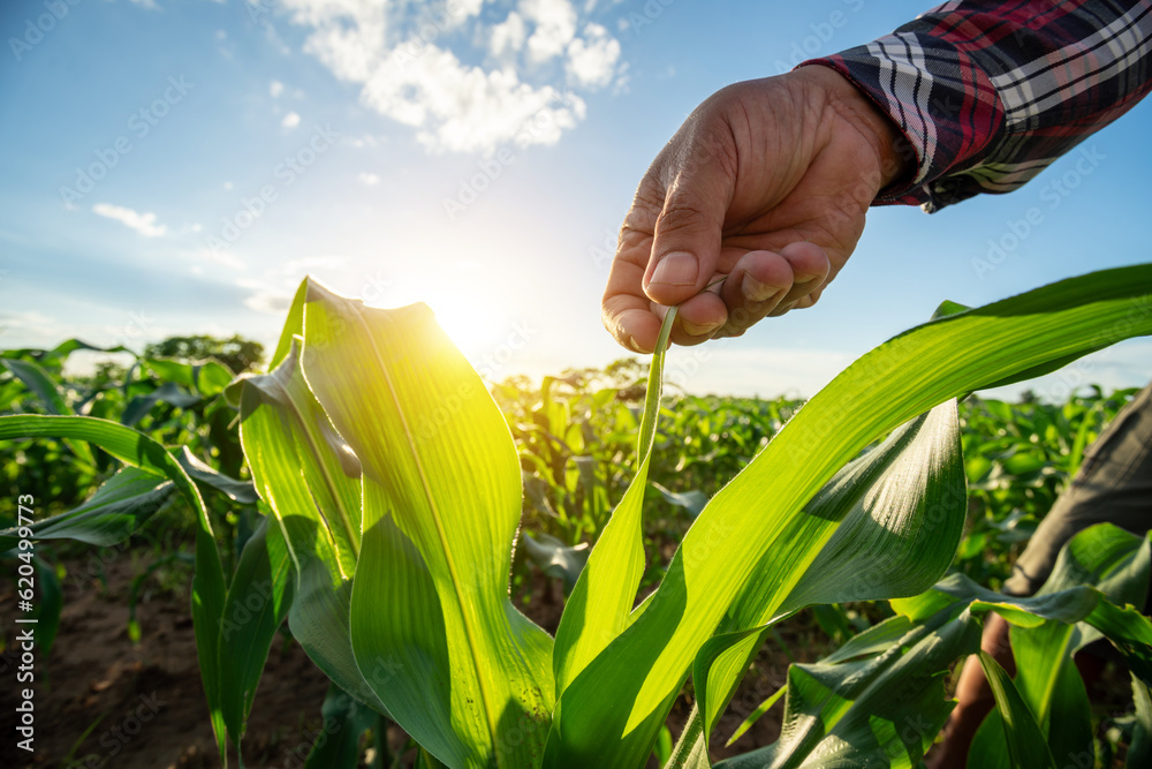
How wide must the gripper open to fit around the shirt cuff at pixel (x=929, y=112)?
~9.0 cm

